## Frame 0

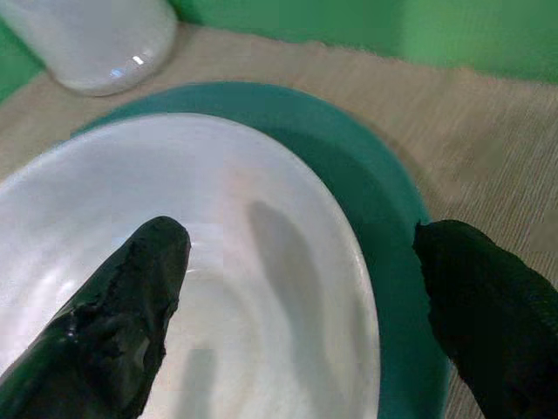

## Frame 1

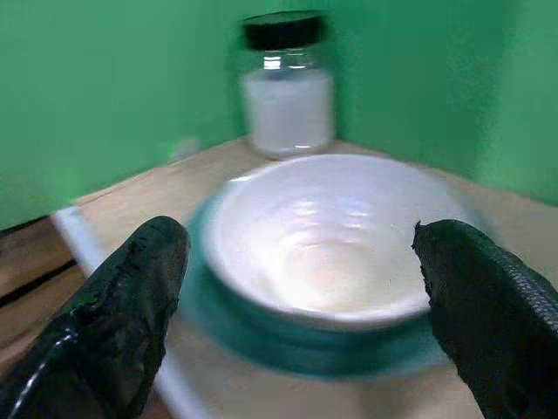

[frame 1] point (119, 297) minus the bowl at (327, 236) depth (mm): -195
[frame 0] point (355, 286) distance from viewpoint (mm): 90
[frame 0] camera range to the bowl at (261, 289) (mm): 133
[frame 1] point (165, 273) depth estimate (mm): 81
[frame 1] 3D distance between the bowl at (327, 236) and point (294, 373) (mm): 112
